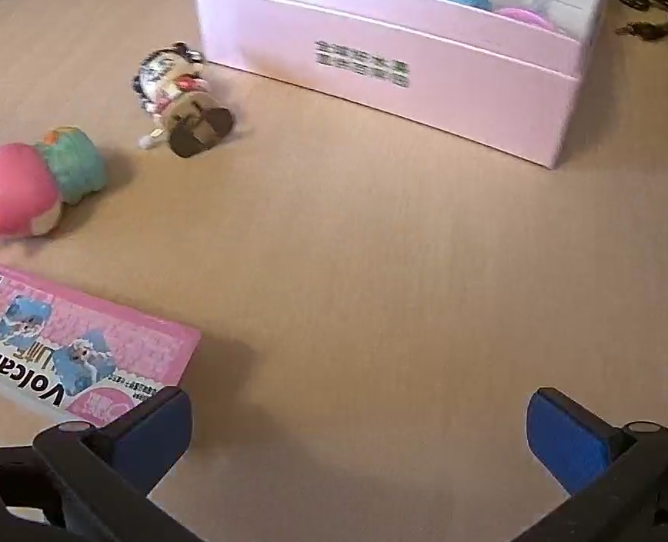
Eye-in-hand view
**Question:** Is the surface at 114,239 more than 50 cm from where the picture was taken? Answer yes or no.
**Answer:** No

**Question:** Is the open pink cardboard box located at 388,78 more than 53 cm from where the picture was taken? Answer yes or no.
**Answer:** No

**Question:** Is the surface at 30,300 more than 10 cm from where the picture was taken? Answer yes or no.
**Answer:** Yes

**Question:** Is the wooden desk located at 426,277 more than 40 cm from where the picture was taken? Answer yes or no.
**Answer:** No

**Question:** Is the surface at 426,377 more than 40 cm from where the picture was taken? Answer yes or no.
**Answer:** No

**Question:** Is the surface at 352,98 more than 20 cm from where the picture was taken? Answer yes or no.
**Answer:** Yes

